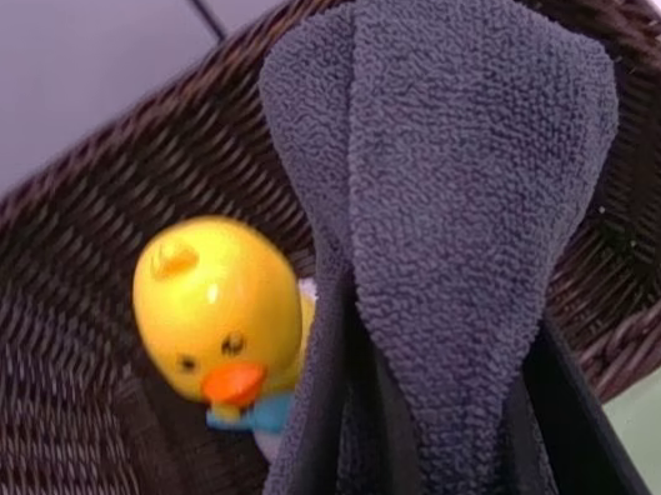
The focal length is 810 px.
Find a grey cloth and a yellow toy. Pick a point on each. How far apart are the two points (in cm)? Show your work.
Grey cloth: pixel (439, 96), depth ≈ 11.2 cm
Yellow toy: pixel (221, 305), depth ≈ 24.7 cm
Difference in the image plane ≈ 6.2 cm
Depth difference = 24.7 - 11.2 = 13.5 cm
Total distance = √(difference in the image plane² + depth difference²) = √(6.2² + 13.5²) = 14.9 cm
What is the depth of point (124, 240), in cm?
34.8
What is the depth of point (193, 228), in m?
0.252
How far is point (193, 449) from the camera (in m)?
0.369
